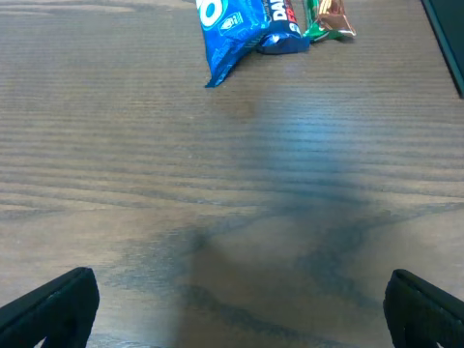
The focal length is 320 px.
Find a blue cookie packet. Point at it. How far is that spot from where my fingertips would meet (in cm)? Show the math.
Where the fingertips would meet: at (235, 285), depth ≈ 9.5 cm
Blue cookie packet: at (234, 20), depth ≈ 19.6 cm
Forward = object depth − fingertip depth = 19.6 − 9.5 = 10.1 cm
Right of the fingertips ≈ -0.2 cm
Down from the fingertips ≈ -13.0 cm
Total distance = √(forward² + right² + down²) = √(10.1² + (-0.2)² + (-13.0)²) = 16.5 cm
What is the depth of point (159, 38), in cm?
25.0
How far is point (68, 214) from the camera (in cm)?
19.0
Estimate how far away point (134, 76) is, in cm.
23.4
